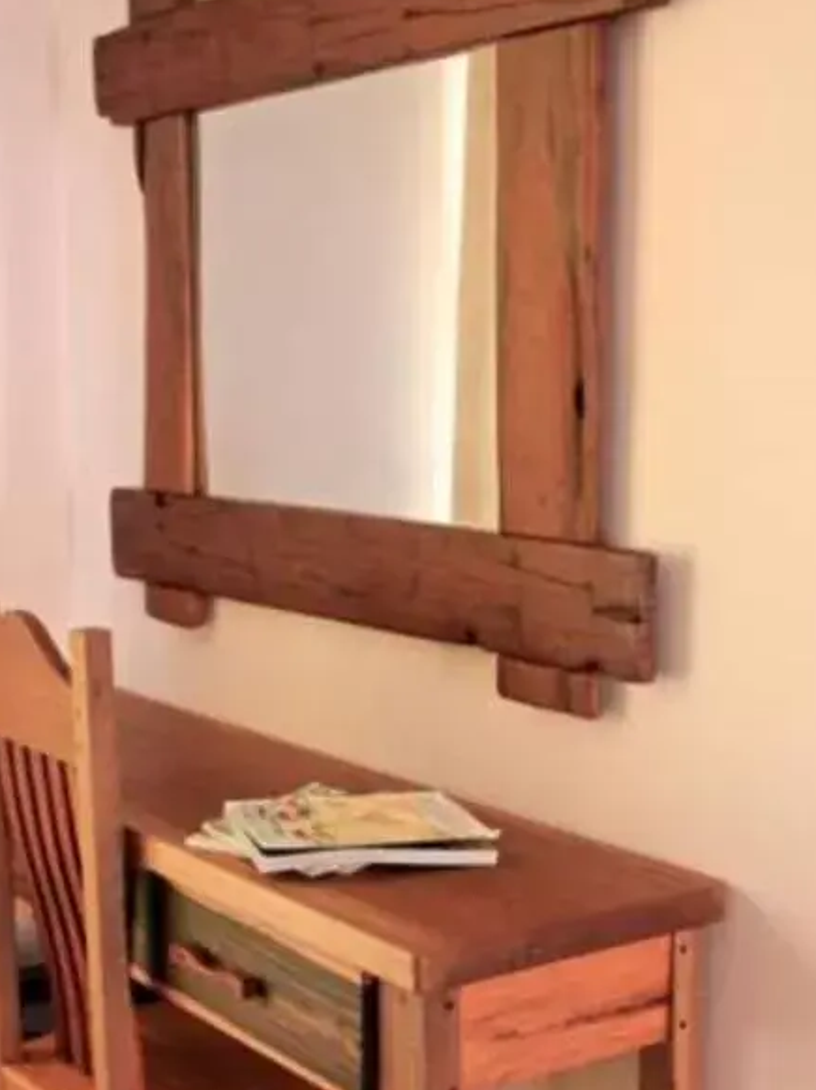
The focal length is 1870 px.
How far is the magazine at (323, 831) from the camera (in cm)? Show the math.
Edge pixels: (189, 835), (500, 835)
Physical size: about 32.0 cm
Size in pixels = 500 - 189 = 311 px
Distance from the camera = focal length * physical size / size in pixels = 1870 * 32.0 / 311 = 192.4 cm
